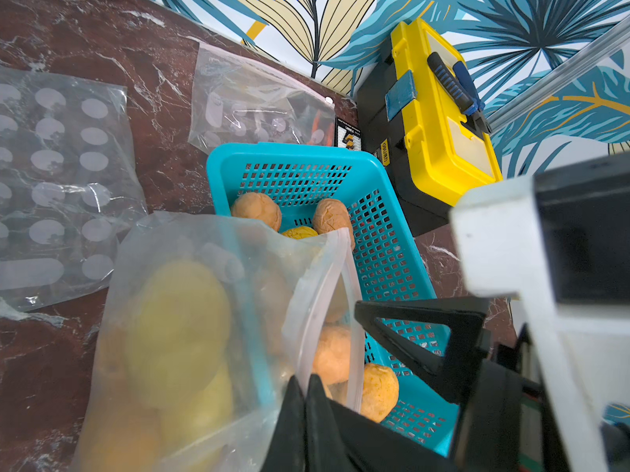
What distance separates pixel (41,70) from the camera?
I'd say 29.6 cm.
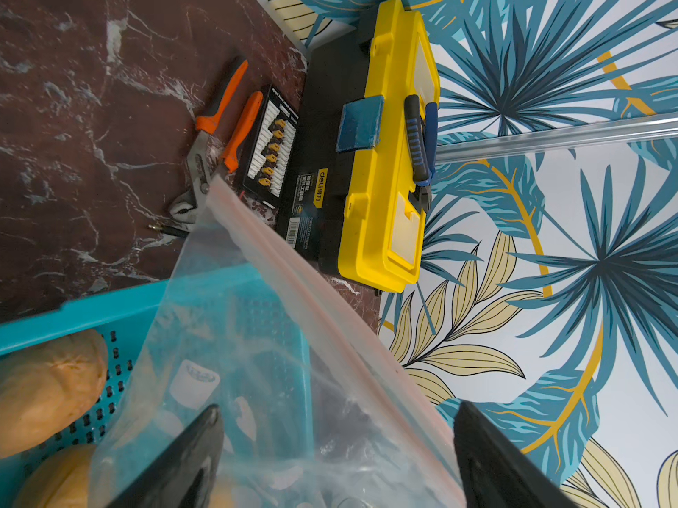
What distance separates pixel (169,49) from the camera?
I'd say 28.8 cm.
